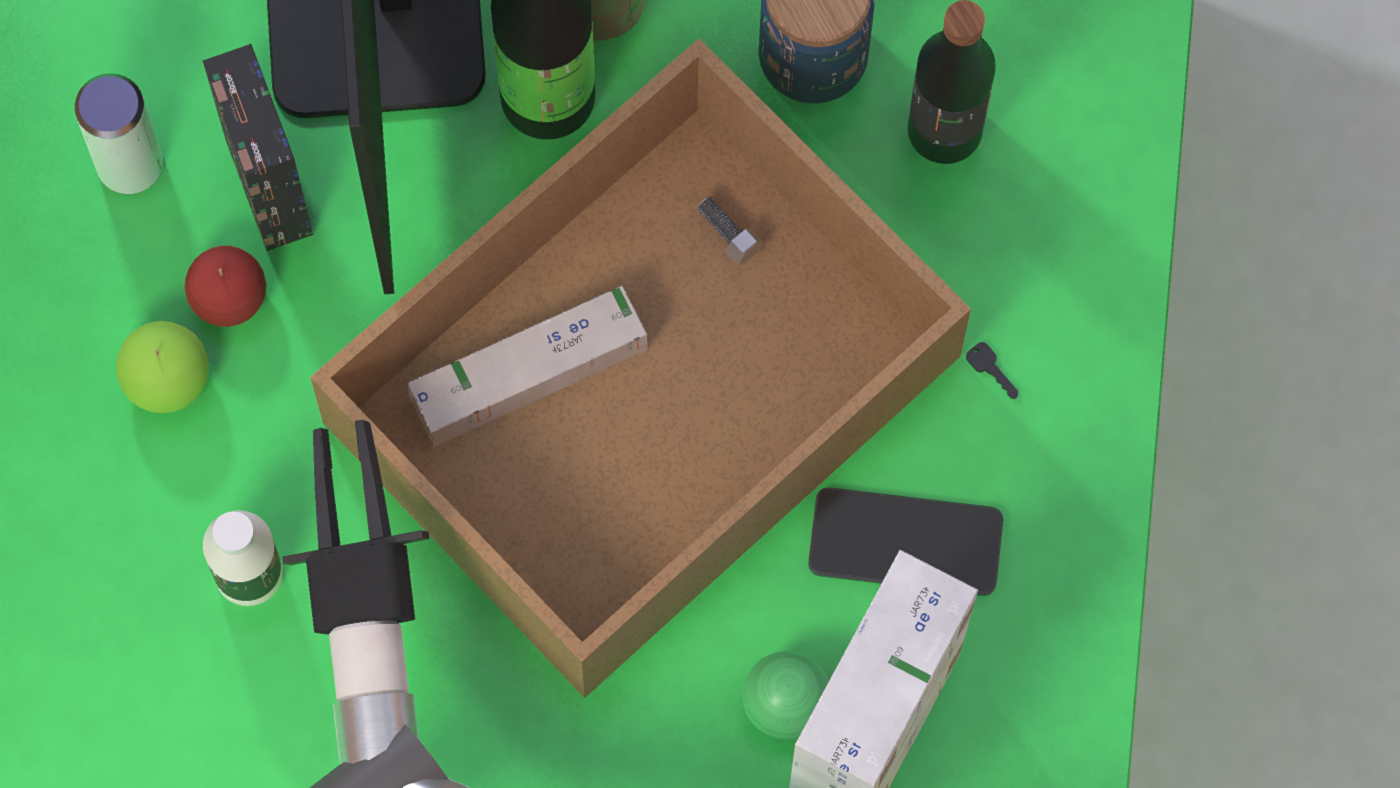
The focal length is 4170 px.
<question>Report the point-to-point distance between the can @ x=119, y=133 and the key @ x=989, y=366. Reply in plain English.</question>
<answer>I get 2.3 feet.</answer>
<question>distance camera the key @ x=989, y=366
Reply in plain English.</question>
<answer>Looks like 10.7 feet.</answer>
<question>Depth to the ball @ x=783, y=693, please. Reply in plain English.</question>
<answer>It's 10.2 feet away.</answer>
